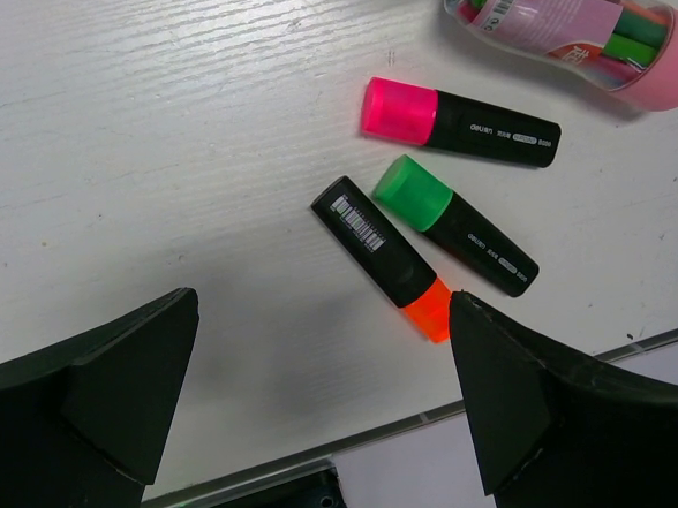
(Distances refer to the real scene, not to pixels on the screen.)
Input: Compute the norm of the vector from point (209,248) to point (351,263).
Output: 7.4cm
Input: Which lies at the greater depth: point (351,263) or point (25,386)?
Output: point (351,263)
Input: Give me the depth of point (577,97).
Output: 24.1cm
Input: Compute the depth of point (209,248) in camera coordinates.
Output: 22.8cm
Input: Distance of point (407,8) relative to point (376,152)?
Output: 6.9cm
